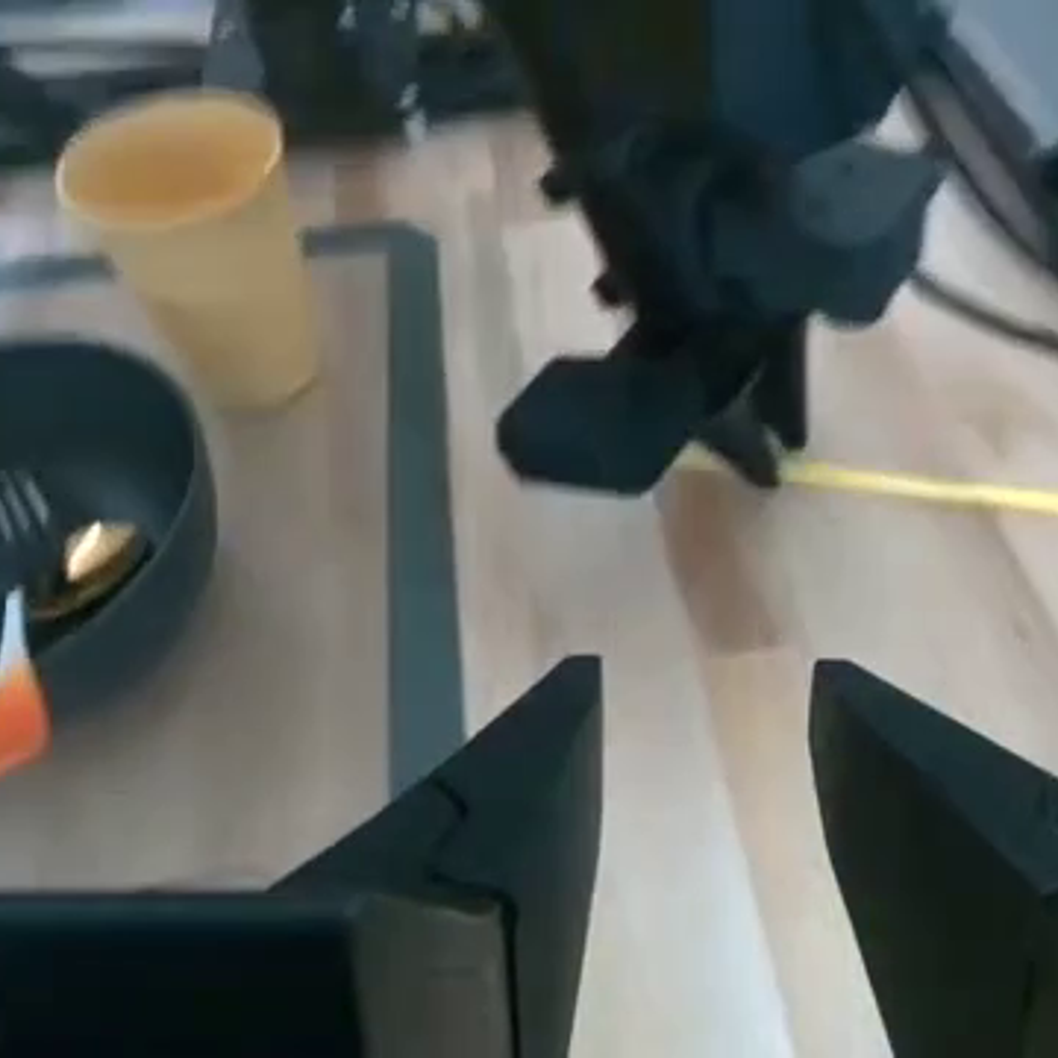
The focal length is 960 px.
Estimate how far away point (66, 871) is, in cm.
30.0
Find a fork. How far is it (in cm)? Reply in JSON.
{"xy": [7, 501], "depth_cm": 35.8}
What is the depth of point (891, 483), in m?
0.38
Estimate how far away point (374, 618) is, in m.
0.35
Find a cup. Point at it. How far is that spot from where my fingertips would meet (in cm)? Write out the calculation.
Where the fingertips would meet: at (710, 695), depth ≈ 10.9 cm
Cup: at (168, 171), depth ≈ 37.6 cm
Forward = object depth - fingertip depth = 37.6 - 10.9 = 26.7 cm
Right of the fingertips ≈ -18.9 cm
Down from the fingertips ≈ -16.2 cm
Straight-line distance = sqrt(forward^2 + right^2 + down^2) = sqrt(26.7^2 + (-18.9)^2 + (-16.2)^2) = 36.5 cm
